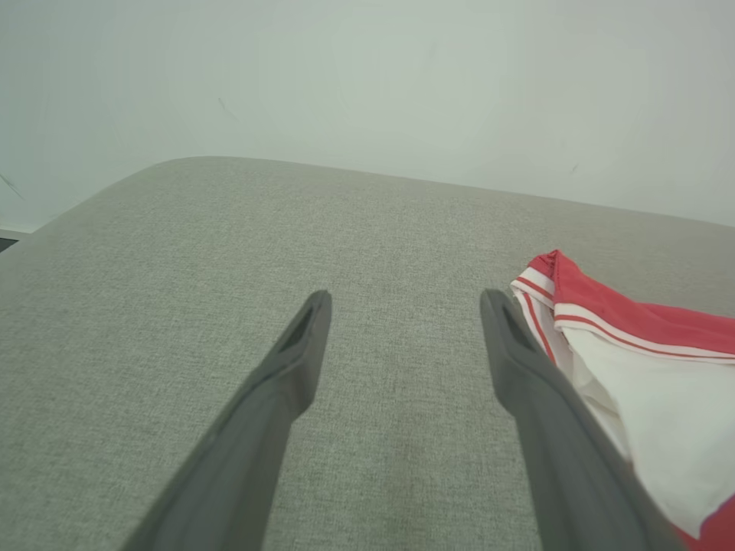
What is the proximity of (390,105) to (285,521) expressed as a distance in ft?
1.877

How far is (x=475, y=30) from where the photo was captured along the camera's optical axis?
20.25 inches

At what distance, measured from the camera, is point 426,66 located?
0.548m

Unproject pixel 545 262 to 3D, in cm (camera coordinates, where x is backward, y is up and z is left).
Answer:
(-29.4, 1.1, -14.8)

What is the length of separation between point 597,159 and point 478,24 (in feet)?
0.938

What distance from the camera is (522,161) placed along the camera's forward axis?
60.1 cm

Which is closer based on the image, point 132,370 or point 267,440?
point 267,440

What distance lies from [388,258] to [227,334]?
0.417ft

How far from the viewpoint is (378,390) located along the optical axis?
196 mm

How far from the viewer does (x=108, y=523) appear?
0.501 feet

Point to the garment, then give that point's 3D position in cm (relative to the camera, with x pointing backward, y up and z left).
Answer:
(677, 330), at (-23.7, -3.9, -22.1)

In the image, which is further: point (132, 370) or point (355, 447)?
point (132, 370)

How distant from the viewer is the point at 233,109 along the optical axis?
2.034ft

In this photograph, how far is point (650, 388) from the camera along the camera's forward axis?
0.211 m

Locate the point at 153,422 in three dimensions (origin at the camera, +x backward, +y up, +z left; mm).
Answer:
(-185, -72, 104)

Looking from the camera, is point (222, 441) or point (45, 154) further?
point (45, 154)

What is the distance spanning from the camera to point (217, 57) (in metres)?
0.580

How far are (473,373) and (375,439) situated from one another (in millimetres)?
67
